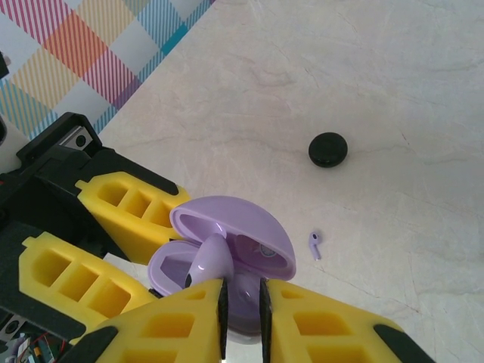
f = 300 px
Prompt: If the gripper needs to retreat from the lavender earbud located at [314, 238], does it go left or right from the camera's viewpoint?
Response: left

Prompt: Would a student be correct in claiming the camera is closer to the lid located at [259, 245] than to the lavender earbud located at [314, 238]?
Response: yes

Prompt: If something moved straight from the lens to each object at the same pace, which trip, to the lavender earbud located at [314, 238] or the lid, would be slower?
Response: the lavender earbud

